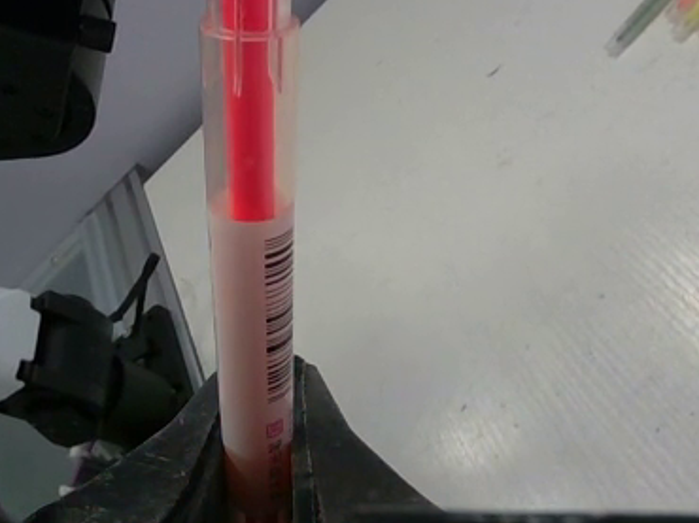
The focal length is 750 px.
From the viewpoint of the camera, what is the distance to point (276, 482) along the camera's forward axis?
0.275ft

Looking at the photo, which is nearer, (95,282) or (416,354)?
(416,354)

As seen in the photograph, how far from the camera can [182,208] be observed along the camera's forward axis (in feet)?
2.261

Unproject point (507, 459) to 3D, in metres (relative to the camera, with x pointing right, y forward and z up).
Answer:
(0.085, 0.407, -0.108)

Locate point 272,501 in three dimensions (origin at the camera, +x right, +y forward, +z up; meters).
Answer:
(-0.008, 0.078, -0.026)

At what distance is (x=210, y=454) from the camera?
0.094 meters

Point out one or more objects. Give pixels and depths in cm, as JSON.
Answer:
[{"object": "red pen", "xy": [248, 214], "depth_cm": 8.1}]

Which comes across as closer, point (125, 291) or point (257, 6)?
point (257, 6)

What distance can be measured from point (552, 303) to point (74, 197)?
20.71 inches

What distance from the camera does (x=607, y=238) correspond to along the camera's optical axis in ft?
1.413

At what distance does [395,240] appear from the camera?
520mm

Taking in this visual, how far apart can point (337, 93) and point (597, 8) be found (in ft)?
0.699

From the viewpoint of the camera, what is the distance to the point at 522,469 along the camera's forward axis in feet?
1.314

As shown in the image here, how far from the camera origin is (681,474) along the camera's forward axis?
1.170ft

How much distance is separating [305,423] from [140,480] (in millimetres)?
27

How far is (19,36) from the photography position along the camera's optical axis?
21.6 cm

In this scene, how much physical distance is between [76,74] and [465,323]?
293mm

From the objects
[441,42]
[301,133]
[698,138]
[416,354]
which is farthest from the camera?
[301,133]
